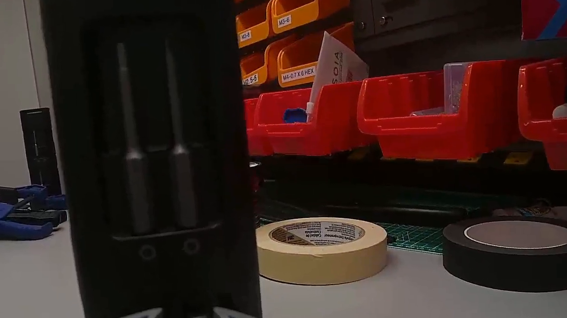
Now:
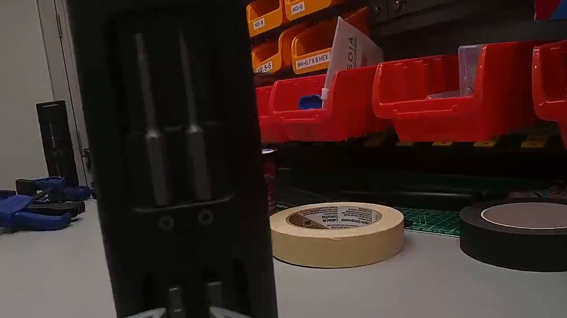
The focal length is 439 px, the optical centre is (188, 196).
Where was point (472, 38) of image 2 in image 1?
[458, 56]
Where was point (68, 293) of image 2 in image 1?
[46, 307]
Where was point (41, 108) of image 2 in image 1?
[25, 115]
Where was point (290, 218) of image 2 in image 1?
[274, 233]
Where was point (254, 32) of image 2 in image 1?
[241, 44]
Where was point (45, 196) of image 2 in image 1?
[27, 204]
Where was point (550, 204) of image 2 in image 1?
[533, 223]
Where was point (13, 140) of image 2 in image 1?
out of view
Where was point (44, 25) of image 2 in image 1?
[31, 30]
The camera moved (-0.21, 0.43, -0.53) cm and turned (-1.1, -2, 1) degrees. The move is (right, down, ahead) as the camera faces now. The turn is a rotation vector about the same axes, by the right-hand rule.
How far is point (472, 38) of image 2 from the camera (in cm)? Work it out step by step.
Same point in image 1: (458, 56)
Lens distortion: too large to triangulate
Depth by eye ≈ 46.6 cm
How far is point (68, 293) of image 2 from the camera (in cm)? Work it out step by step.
Same point in image 1: (46, 307)
Lens distortion: small
Corrected for the turn = (46, 307) rotated by (1.1, 2, -1) degrees = (65, 299)
Parallax in y = 299 − 293 = 6 px, too small to triangulate
Depth by eye ≈ 36.0 cm
